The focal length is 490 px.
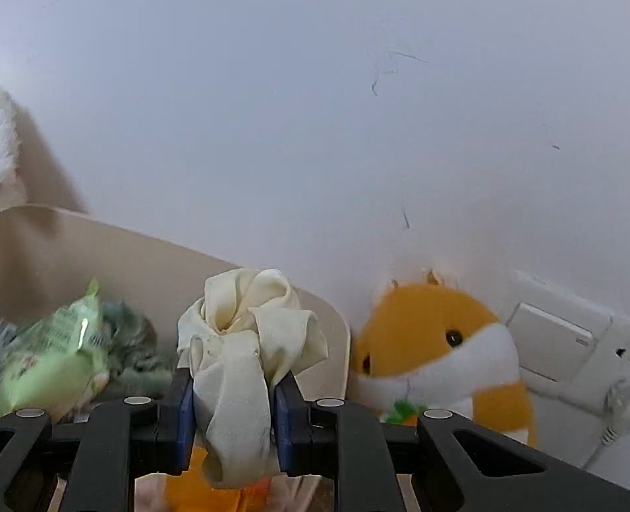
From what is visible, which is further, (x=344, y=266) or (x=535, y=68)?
(x=344, y=266)

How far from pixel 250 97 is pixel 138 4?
4.44 inches

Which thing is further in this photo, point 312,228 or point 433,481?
point 312,228

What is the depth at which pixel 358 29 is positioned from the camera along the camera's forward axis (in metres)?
0.295

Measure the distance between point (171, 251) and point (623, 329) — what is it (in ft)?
1.124

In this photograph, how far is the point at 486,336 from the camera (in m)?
0.291

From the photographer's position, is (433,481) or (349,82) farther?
(349,82)

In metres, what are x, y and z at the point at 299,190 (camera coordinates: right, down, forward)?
(-0.011, -0.048, 0.357)

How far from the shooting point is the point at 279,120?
339 millimetres

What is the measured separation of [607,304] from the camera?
0.298 metres

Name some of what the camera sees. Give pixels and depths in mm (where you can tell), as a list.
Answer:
- white wall socket (603,371): 313 mm
- light green snack packet (55,356): 239 mm
- carrot (402,411): 288 mm
- cream fabric scrunchie (247,333)

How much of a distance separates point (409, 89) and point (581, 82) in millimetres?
114

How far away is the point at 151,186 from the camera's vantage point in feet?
1.239

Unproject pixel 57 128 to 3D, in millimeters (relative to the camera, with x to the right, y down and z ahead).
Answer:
(-214, -110, 359)

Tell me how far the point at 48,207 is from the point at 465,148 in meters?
0.308

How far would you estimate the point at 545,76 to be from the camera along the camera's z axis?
0.262 metres

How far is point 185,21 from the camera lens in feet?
1.036

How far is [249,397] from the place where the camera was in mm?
110
